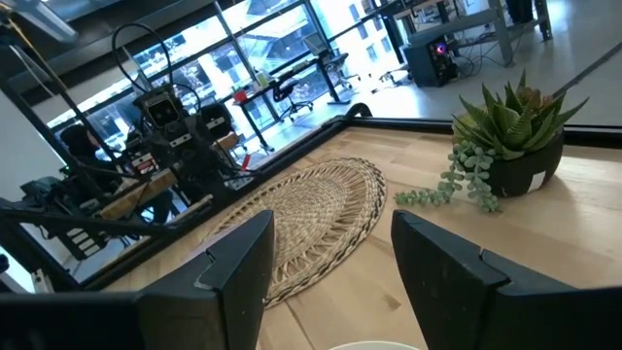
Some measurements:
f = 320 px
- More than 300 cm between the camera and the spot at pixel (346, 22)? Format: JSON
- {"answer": true}
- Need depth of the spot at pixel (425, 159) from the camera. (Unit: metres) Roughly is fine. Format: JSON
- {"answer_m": 0.49}
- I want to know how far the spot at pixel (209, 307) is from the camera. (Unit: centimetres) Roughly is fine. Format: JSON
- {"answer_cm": 5}
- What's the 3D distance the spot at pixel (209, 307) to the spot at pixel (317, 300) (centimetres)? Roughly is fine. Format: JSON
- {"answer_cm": 31}
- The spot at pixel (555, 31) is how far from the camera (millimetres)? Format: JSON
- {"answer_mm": 3077}
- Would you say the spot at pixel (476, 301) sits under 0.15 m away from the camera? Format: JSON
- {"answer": true}
